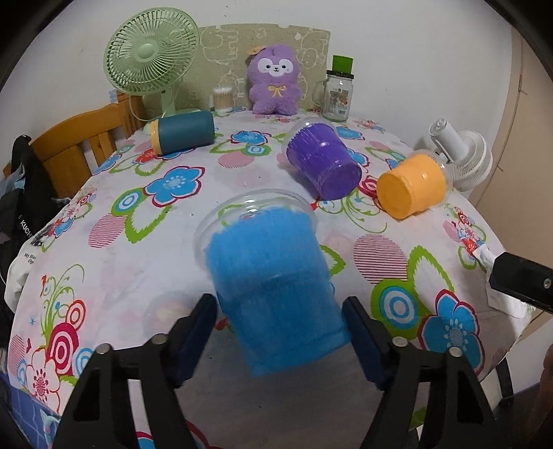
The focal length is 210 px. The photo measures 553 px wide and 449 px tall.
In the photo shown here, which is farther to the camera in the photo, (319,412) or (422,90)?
(422,90)

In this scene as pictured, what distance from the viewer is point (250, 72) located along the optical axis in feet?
1.403

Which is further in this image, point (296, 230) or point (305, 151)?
point (305, 151)

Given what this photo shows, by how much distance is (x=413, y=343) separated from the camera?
121 millimetres

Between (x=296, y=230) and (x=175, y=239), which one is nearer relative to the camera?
(x=296, y=230)

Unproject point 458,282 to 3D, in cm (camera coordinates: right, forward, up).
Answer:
(18.5, 15.7, -4.3)

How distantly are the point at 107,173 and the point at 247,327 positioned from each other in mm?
389

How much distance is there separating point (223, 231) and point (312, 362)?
9.5 centimetres

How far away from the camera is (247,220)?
9.9cm

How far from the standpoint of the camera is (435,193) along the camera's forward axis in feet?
0.623

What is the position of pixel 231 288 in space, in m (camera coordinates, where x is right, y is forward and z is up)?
(-0.021, 0.091, -0.021)

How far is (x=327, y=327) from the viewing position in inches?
3.39

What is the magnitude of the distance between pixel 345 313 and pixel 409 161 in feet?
0.658

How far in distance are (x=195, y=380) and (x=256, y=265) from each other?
87mm

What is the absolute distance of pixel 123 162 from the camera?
305 millimetres

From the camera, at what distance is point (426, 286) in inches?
6.12

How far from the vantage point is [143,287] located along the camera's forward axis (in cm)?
14.5

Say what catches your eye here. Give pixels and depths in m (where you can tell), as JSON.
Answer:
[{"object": "orange cup", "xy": [411, 186], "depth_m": 0.180}, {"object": "purple plush toy", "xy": [275, 86], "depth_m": 0.432}, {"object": "wooden chair", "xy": [80, 145]}, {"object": "glass jar", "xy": [339, 93]}, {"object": "purple cup", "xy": [325, 162], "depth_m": 0.198}, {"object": "blue cup", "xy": [273, 286], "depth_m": 0.086}]
